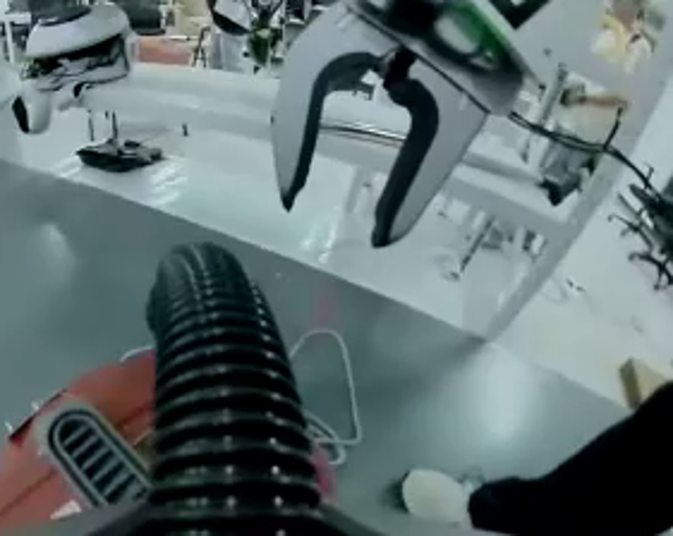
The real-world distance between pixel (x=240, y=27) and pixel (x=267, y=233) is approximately 72.4 cm.
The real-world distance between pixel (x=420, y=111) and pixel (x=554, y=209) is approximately 89.2 cm.
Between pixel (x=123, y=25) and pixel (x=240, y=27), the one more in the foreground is pixel (x=240, y=27).
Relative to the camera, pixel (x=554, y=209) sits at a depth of 93.8 cm.
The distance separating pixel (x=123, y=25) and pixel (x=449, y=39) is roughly 136.1 cm.
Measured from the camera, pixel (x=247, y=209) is 142.8 cm away.
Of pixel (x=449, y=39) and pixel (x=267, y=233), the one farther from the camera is pixel (x=267, y=233).
